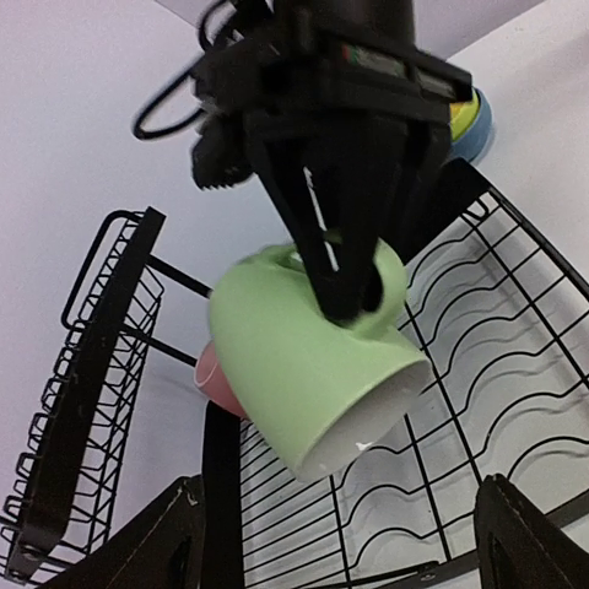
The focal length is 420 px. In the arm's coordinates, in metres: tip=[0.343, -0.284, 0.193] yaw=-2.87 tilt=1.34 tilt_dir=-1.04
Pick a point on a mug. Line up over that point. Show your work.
Mug: at (309, 369)
Going straight down, the gripper lands at: (584, 536)
Error right in the image: about -0.030 m
Error up in the image: about 0.060 m
Image right, in the arm's axes = (cos(yaw), sin(yaw)) = (cos(-2.87), sin(-2.87)) = (-0.963, -0.268)
Image up, in the arm's axes = (-sin(yaw), cos(yaw)) = (0.268, -0.963)
Move = error right * image right + error up * image up = -0.030 * (-0.963, -0.268) + 0.060 * (0.268, -0.963) = (0.045, -0.050) m
Target = tip + move = (0.343, -0.284) + (0.045, -0.050) = (0.388, -0.334) m
Distance to move = sqrt(0.045^2 + (-0.050)^2) = 0.067 m
Lined up already (within 0.02 m)? 0.067 >= 0.02, so no
